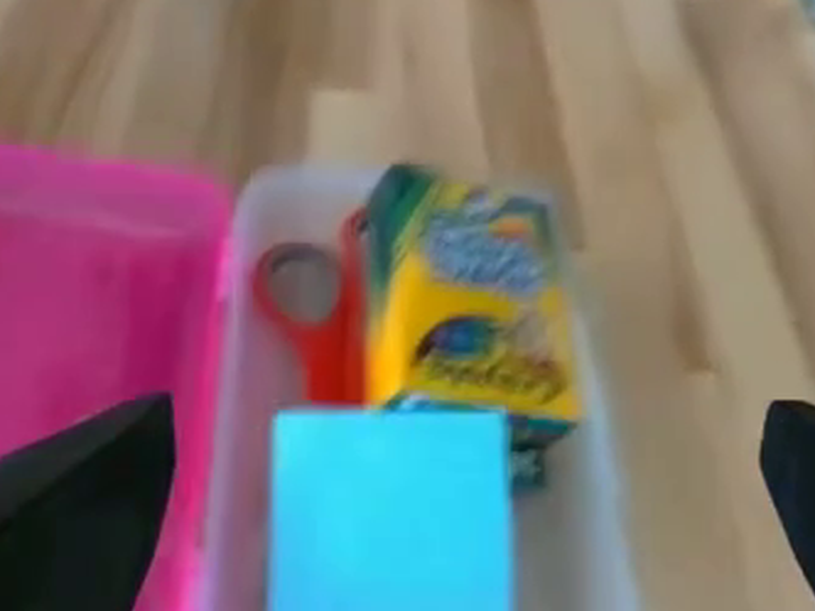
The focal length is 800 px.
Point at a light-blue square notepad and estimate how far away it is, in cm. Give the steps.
Location: (391, 528)
Edge pixels: (271, 536), (511, 536)
Size in pixels = 511 - 271 = 240 px
True size: about 7.5 cm
Distance from the camera = focal length * true size / size in pixels = 800 * 7.5 / 240 = 25.0 cm
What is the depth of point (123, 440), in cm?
8.9
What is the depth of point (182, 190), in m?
0.340
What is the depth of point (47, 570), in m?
0.075
